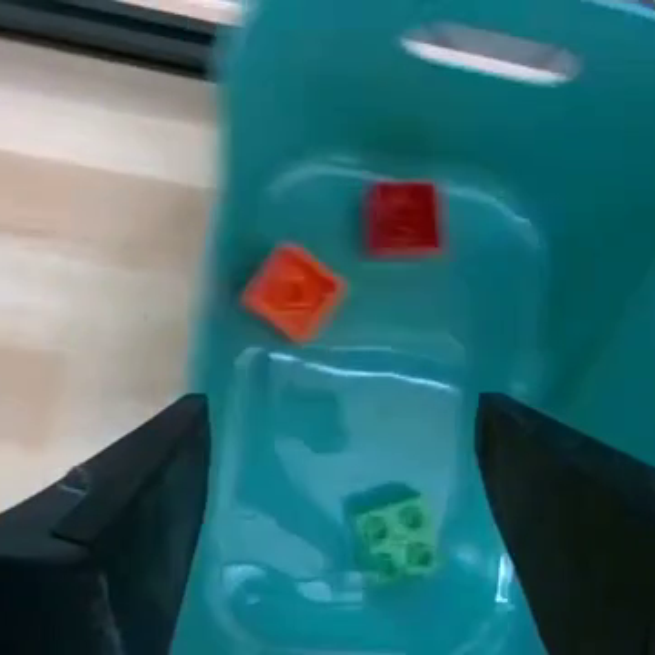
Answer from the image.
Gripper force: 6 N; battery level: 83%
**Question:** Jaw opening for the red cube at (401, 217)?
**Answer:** 3.4 centimeters

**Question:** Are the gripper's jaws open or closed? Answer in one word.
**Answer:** Open

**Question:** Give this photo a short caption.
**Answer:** Toy bricks in a teal bin

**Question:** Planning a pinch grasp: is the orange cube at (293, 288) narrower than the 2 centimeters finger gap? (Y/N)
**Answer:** N

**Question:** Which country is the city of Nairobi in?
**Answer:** Nairobi is in Kenya.

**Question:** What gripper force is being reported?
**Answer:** 6 N

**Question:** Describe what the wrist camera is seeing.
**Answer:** The camera looks down into a shiny teal plastic container holding a red, an orange and a green toy brick. Two dark gripper fingers reach in from the lower left and right, and a pale wooden surface shows on the left. The picture is slightly blurred.

